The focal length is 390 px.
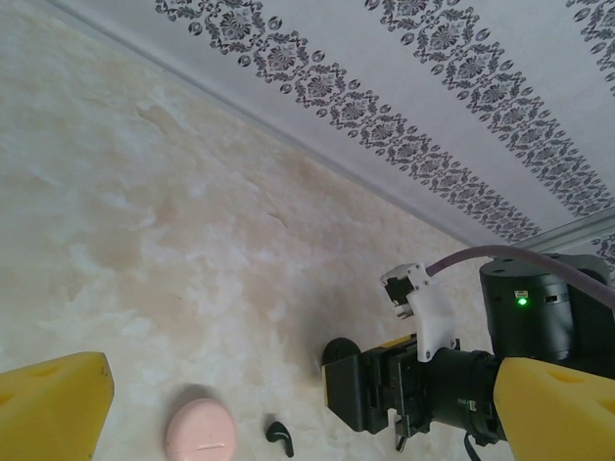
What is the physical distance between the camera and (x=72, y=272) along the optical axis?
0.843 ft

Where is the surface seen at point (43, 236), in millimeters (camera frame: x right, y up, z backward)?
(-178, -4, -254)

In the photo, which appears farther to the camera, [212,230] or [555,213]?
[555,213]

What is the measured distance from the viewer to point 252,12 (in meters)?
0.379

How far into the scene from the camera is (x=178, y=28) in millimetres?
387

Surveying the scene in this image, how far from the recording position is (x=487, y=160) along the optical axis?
0.601 meters

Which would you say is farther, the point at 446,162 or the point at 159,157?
the point at 446,162

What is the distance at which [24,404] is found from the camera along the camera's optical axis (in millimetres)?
65

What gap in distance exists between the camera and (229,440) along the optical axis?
0.866 feet

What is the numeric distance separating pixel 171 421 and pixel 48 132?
0.753 ft

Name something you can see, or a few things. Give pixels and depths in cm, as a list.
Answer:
- pink case (199, 432): 25.2 cm

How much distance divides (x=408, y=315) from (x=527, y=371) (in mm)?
240

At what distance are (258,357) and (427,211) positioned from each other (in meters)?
0.485

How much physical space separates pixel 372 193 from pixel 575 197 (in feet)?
1.288

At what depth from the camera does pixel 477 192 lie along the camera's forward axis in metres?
0.674

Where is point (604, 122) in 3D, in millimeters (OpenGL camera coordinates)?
(419, 152, -546)

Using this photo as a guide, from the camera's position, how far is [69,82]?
31.4 centimetres

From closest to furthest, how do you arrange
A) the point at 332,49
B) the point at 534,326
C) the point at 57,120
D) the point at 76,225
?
1. the point at 534,326
2. the point at 76,225
3. the point at 57,120
4. the point at 332,49
